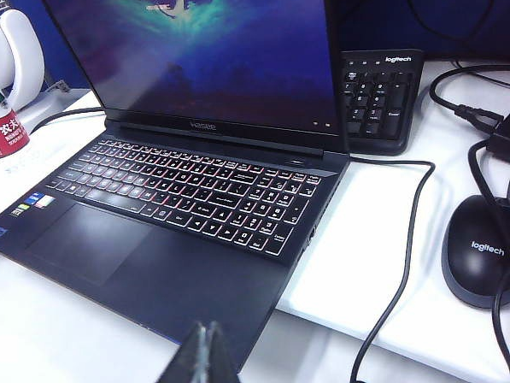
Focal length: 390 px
How far would my fingertips travel in a straight line to get to the laptop at (177, 228) (cm)? Reply in plain English. Answer: roughly 29.1 cm
Under 32 cm from my fingertips to the Logitech keyboard at (378, 97)? Answer: no
For alignment with the black mouse at (475, 251), what lateral step should the arm take (cm)? Reply in plain English. Answer: Close to 16.8 cm right.
How far does the hand have to reach forward to get level with the black mouse at (475, 251) (cm)? Reply in plain English. Answer: 14.5 cm in the pointing direction.
